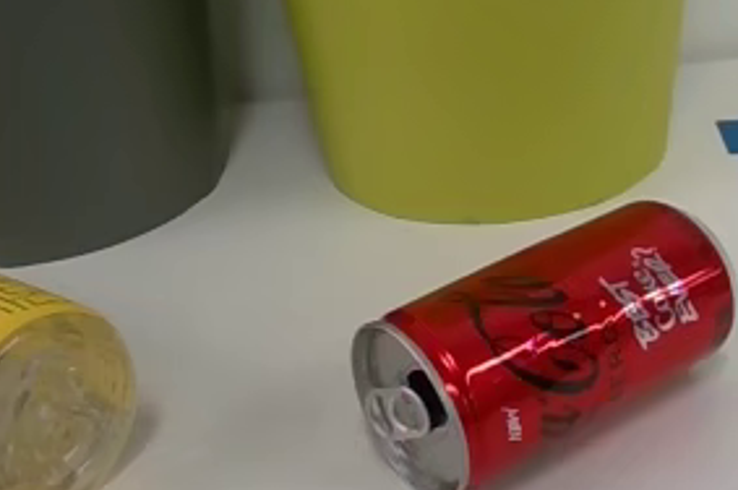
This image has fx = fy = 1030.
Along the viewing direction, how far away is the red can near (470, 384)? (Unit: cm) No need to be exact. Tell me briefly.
From where the picture was taken, the red can near (470, 384) is about 25 centimetres away.

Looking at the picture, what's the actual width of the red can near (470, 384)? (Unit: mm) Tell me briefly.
From the image, the width of the red can near (470, 384) is estimated at 50 millimetres.

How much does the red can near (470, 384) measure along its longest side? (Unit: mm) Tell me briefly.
The object referred to as the red can near (470, 384) is roughly 112 millimetres long.

